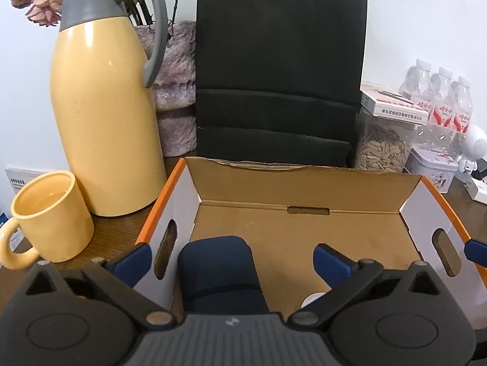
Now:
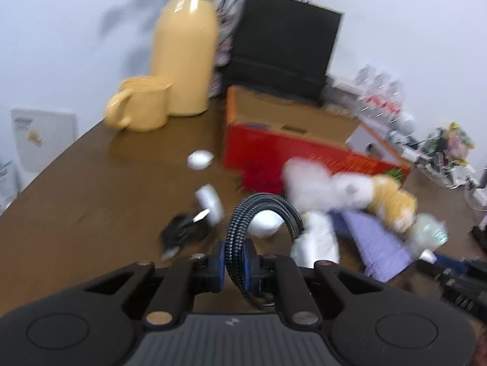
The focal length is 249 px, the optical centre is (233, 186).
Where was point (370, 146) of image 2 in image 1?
[440, 231]
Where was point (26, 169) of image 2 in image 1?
hidden
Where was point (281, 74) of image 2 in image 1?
[284, 103]
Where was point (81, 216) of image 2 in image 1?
out of view
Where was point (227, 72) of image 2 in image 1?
[198, 114]
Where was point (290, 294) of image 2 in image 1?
on the gripper
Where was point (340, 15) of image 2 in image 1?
out of view
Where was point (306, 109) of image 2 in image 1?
[327, 173]
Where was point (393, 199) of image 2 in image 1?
out of view
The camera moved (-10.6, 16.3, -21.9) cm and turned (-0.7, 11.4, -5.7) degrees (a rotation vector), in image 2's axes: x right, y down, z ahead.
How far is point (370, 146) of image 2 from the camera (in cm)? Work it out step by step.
Same point in image 1: (440, 231)
Lens distortion: too large to triangulate
Estimated depth: about 48.3 cm
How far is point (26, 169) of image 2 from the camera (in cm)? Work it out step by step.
Same point in image 1: hidden, so can't triangulate
Estimated depth: about 92.6 cm
